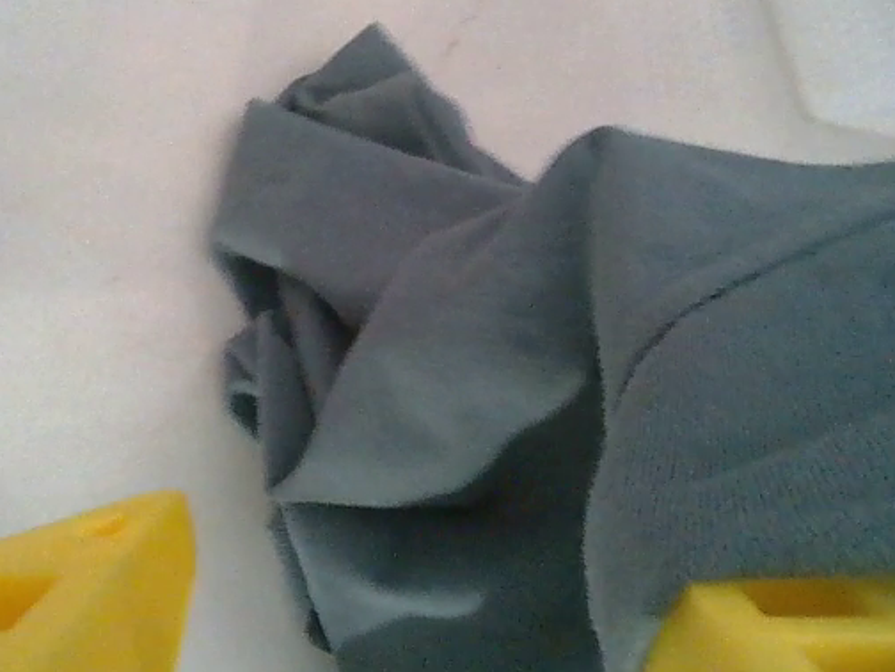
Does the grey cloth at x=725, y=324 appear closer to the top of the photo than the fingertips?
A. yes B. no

A. yes

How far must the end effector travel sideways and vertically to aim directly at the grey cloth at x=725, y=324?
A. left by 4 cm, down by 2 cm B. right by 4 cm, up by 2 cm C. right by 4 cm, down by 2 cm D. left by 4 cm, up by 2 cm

B. right by 4 cm, up by 2 cm

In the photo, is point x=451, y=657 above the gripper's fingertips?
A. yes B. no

B. no

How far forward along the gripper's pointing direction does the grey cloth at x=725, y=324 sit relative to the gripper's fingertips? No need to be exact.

1 cm

